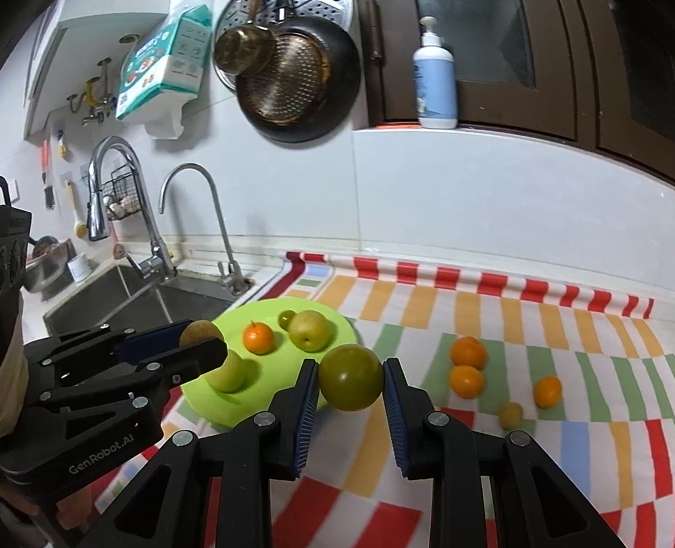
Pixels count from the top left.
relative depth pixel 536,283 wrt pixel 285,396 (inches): 10.2
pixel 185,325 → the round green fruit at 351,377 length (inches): 4.5
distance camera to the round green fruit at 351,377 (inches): 4.1
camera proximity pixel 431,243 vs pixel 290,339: pixel 290,339
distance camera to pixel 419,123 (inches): 15.6
